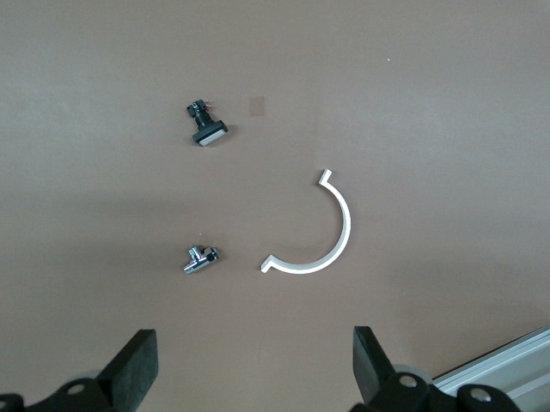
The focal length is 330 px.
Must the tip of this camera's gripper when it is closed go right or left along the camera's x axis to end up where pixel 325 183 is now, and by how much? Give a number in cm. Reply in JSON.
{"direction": "right", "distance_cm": 8.5}

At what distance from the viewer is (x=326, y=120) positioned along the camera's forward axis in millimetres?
523

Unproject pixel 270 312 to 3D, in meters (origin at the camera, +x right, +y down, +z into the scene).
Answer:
(-0.013, 0.177, 0.571)

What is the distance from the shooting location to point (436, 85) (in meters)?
0.52

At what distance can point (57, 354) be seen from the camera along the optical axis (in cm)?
57.6

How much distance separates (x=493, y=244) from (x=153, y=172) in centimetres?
57.7

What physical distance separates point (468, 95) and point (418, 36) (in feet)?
0.40

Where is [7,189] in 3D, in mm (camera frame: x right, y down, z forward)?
(-434, -33, 530)

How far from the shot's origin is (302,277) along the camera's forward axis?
56.3cm

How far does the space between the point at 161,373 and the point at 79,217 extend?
306 millimetres

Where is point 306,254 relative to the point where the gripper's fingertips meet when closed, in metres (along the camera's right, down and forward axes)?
(0.058, 0.012, 0.392)

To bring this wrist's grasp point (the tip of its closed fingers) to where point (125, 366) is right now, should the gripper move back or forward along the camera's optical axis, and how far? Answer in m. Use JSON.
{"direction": "back", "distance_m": 0.046}

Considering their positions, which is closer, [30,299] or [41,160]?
[41,160]

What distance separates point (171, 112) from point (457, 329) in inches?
23.93

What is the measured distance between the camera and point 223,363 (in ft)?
1.92

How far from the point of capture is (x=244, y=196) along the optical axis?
1.770 ft

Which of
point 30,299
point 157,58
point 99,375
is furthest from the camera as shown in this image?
point 30,299

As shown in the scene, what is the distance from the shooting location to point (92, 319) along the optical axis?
1.862 ft

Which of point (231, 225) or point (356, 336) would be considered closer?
point (356, 336)

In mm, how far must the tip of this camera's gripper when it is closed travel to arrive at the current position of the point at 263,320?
429

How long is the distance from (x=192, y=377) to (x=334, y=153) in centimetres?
46.2

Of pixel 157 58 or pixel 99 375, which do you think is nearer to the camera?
pixel 99 375

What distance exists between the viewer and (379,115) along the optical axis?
0.52m

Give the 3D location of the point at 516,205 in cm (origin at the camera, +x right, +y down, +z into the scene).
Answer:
(39.7, -0.7, 55.0)

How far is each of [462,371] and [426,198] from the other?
0.31 m

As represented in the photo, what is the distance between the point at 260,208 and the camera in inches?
21.37

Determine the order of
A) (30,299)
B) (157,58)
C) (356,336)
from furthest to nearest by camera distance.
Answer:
(30,299), (157,58), (356,336)
